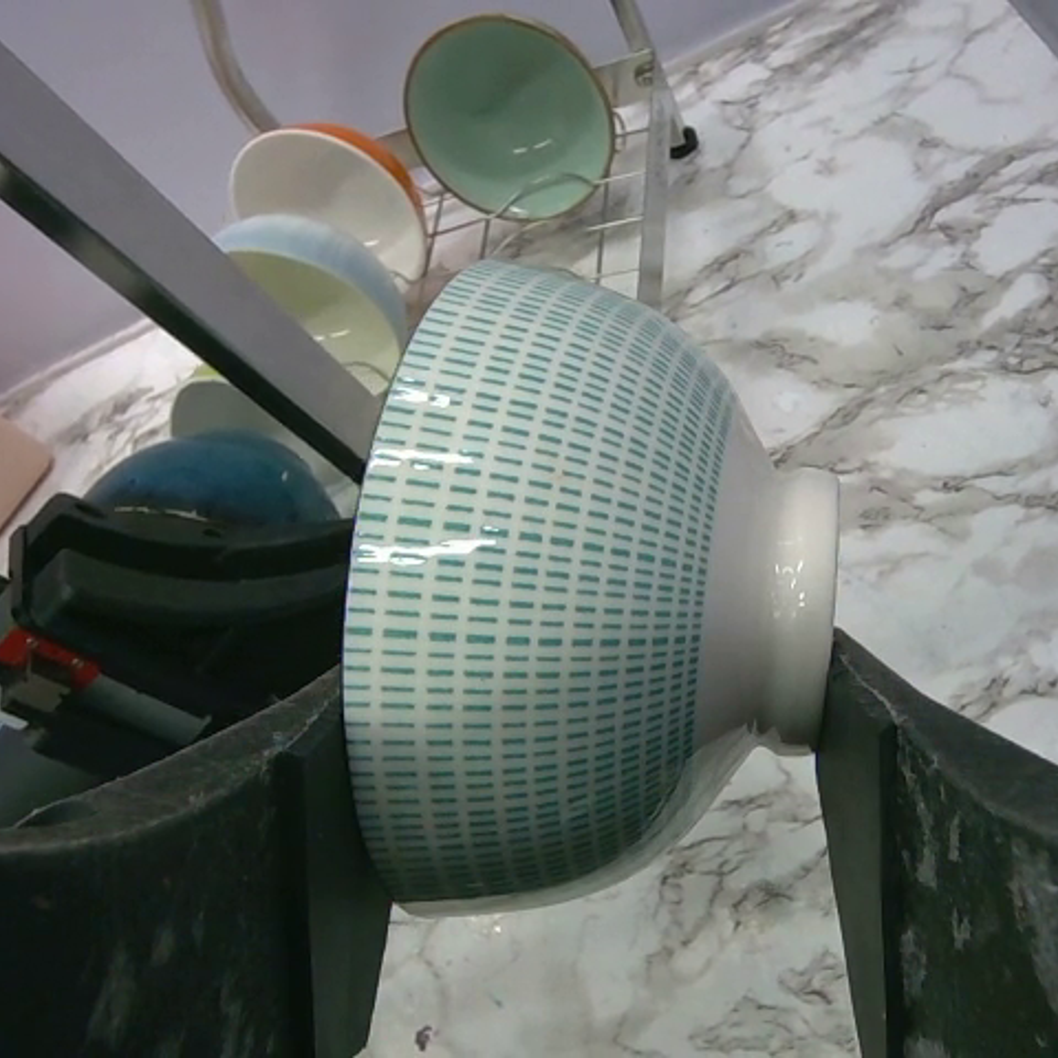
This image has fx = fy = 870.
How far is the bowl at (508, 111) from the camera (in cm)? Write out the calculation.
Real span ≈ 10.5 cm
Edges: (442, 184), (576, 50)
Span in the image = √((576 − 442)² + (184 − 50)²) = 190 px
Depth = focal length × real span / span in the image = 870 × 10.5 / 190 = 48.1 cm
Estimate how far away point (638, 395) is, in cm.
11.7
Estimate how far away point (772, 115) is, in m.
0.562
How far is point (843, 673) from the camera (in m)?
0.119
